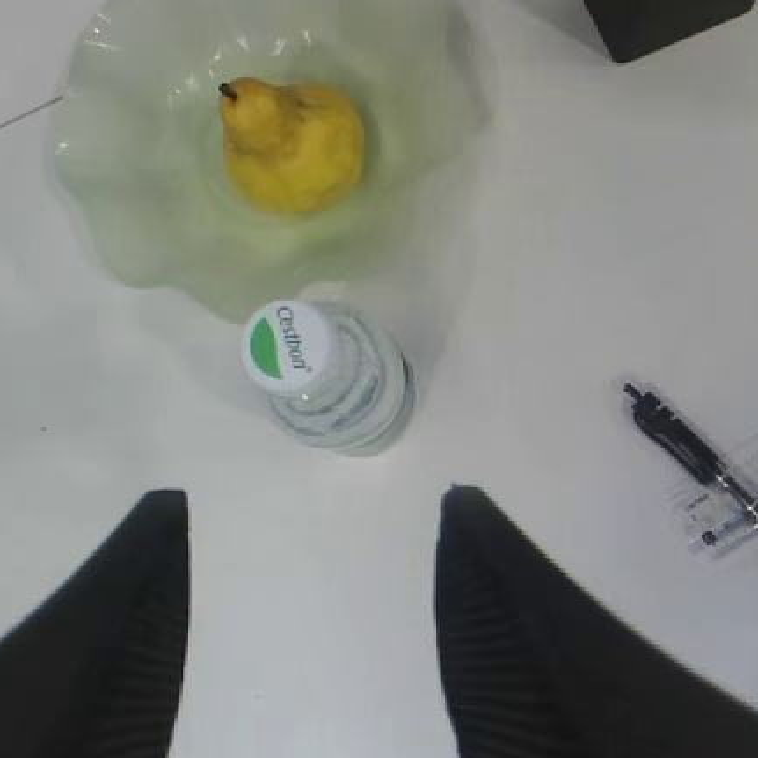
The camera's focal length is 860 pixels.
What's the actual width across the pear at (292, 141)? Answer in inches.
~2.8 inches.

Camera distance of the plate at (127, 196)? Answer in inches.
~18.5 inches.

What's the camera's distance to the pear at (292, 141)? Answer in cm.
~41.7 centimetres.

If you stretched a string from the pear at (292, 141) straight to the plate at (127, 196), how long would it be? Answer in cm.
~10.6 centimetres.

